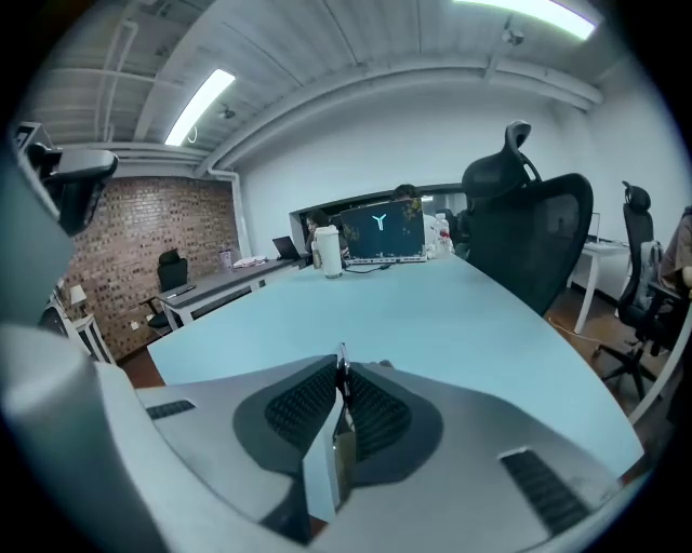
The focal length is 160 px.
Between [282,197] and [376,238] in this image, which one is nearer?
[376,238]

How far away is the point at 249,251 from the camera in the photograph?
257.0cm

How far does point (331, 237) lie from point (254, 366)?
451mm

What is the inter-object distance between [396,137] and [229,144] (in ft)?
6.909

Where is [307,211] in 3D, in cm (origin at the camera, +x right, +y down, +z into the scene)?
(-54.4, -87.9, 214.9)

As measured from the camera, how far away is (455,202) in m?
1.558

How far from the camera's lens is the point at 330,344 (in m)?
0.252

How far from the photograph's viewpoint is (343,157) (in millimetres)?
1686

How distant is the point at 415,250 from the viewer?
0.634 m

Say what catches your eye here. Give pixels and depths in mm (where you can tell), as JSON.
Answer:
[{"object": "table", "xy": [433, 314], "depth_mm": 275}, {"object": "black office chair", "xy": [530, 239]}]

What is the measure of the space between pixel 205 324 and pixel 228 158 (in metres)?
2.694

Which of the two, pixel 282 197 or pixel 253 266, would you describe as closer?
pixel 253 266

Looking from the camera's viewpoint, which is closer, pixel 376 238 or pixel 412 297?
pixel 412 297

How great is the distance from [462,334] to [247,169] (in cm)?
315.2

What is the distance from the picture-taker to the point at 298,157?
1832 millimetres

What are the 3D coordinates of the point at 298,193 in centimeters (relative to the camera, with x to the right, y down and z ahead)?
(-64.2, -108.1, 201.4)

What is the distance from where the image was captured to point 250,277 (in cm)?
95.8

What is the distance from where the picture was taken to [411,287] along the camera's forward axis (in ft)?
1.348
